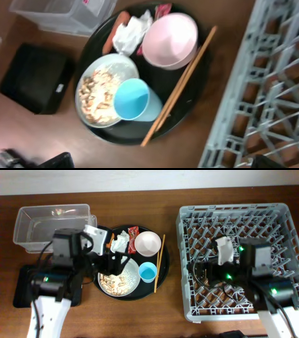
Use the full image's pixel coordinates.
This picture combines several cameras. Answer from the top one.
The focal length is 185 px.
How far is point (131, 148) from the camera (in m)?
0.41
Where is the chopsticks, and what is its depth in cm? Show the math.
Location: (182, 84)
Edges: (145, 145), (216, 25)
Apparent size = sqrt((216 - 145)^2 + (145 - 25)^2) = 139 px
Actual size: about 27.9 cm
Depth = focal length * actual size / apparent size = 185 * 27.9 / 139 = 37.1 cm
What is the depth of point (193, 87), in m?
0.38
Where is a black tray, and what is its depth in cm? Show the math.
Location: (36, 76)
Edges: (23, 106), (52, 48)
Apparent size = sqrt((52 - 23)^2 + (106 - 48)^2) = 65 px
Actual size: about 21.4 cm
Depth = focal length * actual size / apparent size = 185 * 21.4 / 65 = 60.9 cm
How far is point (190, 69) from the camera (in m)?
0.38
